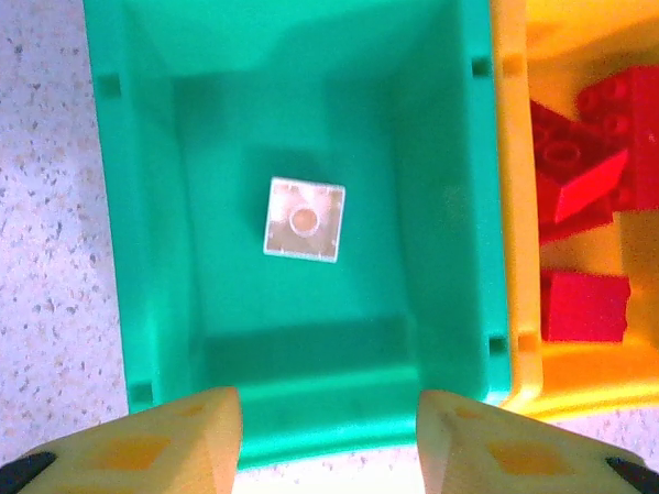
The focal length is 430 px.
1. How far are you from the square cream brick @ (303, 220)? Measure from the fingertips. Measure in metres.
approximately 0.103 meters
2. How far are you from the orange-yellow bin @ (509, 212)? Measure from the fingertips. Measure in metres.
approximately 0.086 meters
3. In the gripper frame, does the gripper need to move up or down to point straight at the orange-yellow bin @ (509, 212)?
up
